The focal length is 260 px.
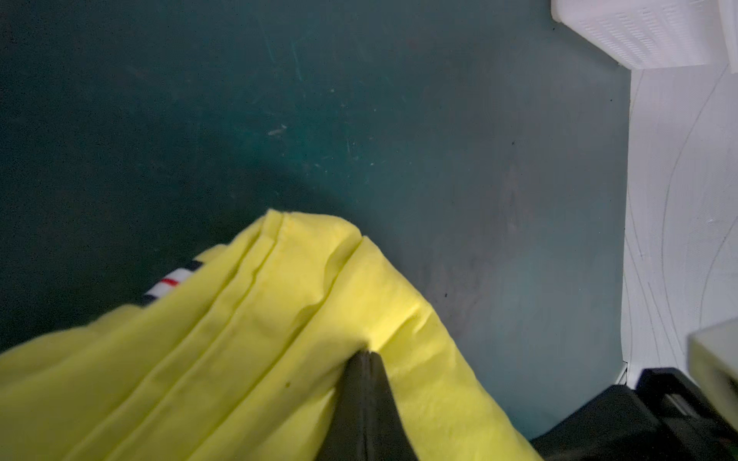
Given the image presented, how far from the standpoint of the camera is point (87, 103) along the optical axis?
0.246 feet

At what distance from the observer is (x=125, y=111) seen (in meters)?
0.080

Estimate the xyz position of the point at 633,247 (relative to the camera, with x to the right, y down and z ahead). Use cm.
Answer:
(49.2, 4.0, 47.4)

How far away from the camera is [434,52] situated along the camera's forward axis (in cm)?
14.9

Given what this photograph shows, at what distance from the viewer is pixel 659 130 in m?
0.426

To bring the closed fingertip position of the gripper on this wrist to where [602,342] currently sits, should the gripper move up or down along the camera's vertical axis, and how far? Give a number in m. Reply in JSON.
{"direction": "down", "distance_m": 0.126}

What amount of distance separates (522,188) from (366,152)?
163 millimetres

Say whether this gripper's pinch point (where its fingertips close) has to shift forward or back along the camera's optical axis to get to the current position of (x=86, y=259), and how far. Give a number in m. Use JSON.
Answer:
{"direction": "back", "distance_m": 0.018}

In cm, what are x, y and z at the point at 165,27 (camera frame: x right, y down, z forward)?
(-6.5, -6.0, 8.3)

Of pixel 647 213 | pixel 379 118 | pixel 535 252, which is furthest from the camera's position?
pixel 647 213

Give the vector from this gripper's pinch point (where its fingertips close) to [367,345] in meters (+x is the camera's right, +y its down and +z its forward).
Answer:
(0.000, -0.008, 0.003)

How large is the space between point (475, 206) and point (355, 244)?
0.380ft

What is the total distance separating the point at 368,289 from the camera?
0.331ft

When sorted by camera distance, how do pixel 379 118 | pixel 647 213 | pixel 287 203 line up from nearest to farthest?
pixel 287 203 < pixel 379 118 < pixel 647 213

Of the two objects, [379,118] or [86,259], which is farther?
[379,118]

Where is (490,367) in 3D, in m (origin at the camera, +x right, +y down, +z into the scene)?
(0.102, 0.110, 0.211)

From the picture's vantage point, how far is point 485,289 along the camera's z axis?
0.199 metres

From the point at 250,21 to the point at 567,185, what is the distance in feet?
1.042

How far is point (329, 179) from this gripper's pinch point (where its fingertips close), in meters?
0.076

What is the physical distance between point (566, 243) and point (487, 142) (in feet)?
0.606

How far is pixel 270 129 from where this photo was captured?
10.3 centimetres

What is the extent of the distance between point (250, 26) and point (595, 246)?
0.447m

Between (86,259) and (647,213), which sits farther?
(647,213)

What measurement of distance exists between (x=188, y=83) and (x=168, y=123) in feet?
0.048

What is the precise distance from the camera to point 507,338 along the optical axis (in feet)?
0.734

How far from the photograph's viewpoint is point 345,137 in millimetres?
121

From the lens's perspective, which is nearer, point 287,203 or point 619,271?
point 287,203
